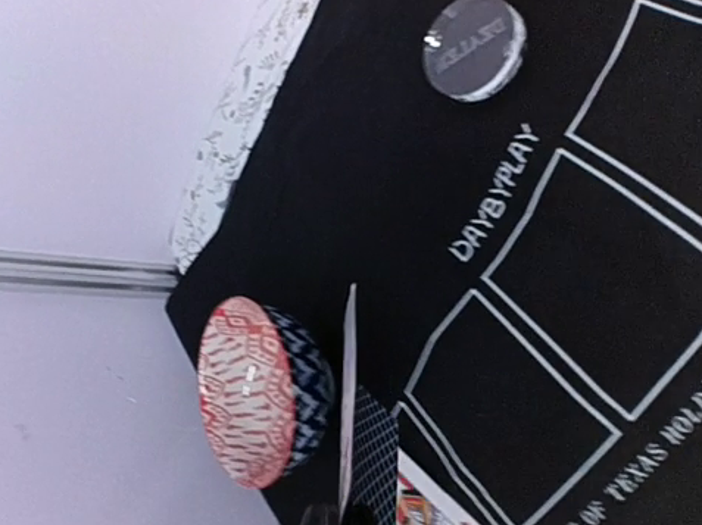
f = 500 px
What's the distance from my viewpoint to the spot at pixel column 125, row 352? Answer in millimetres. Approximately 459 millimetres.
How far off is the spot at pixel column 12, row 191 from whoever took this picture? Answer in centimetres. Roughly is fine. About 41 centimetres.
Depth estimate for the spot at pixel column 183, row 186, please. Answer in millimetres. About 515 millimetres from the camera.
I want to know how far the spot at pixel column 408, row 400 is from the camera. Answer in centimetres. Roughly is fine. 26 centimetres, roughly.
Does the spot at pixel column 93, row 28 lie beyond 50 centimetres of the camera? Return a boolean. False
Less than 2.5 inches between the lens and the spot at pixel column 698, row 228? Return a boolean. False
